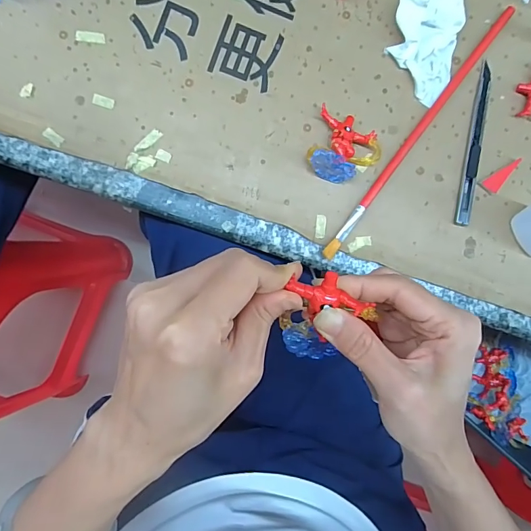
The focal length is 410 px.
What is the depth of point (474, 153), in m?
0.336
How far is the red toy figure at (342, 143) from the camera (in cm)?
32.3
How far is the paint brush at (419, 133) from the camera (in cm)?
33.6
